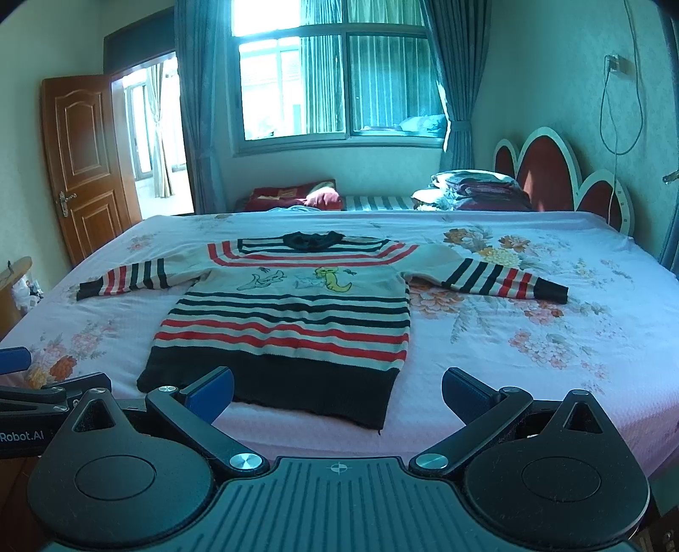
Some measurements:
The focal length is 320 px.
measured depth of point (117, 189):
217.5 cm
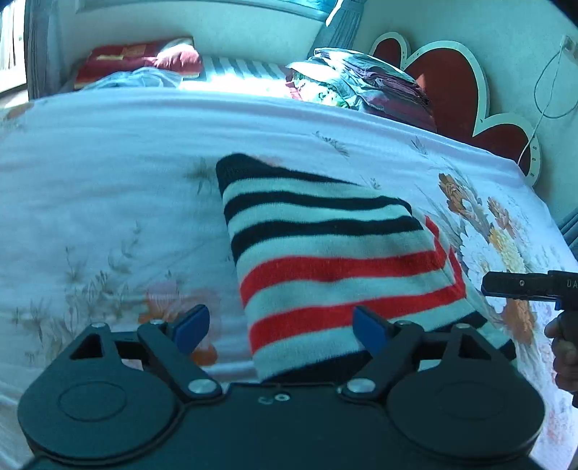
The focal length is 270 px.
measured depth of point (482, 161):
56.7 cm
